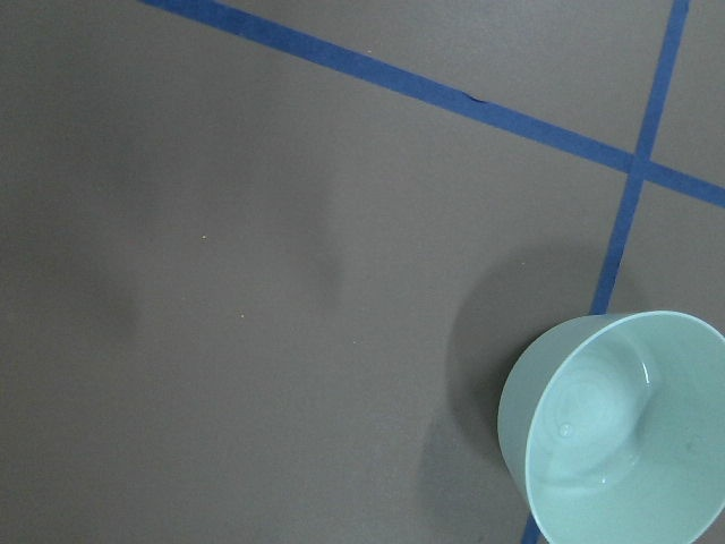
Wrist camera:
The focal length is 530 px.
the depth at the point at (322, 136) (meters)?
0.227 meters
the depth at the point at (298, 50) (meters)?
0.221 meters
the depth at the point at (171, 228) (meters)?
0.218 meters
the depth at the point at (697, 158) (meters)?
0.273 meters
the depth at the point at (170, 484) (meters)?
0.232 meters
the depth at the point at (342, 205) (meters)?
0.234 meters
